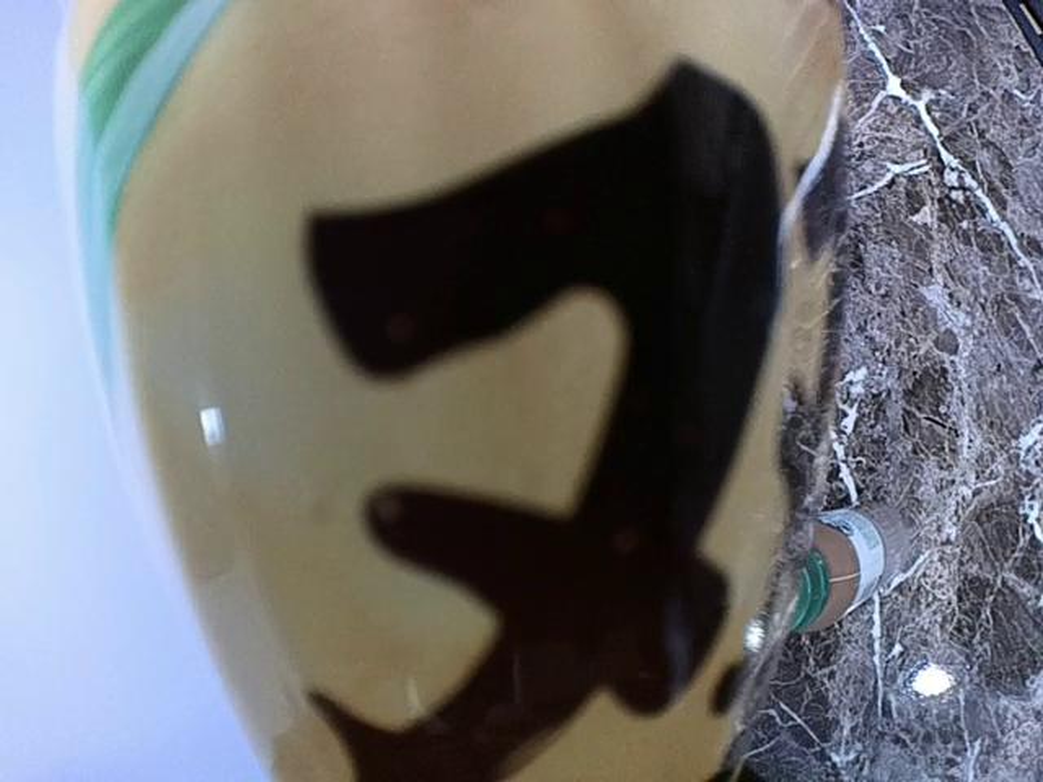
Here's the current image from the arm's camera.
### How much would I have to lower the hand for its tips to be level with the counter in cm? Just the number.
30.4

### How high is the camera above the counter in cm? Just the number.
36.8

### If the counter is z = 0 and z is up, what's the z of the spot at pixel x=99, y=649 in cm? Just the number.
41.0

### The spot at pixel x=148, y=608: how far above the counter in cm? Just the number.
35.0

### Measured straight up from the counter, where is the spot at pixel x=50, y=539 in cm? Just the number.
46.0

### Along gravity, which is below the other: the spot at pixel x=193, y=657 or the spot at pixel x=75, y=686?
spot at pixel x=193, y=657

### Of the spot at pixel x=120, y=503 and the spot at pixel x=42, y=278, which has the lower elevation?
spot at pixel x=120, y=503

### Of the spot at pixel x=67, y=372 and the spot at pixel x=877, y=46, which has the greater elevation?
spot at pixel x=67, y=372

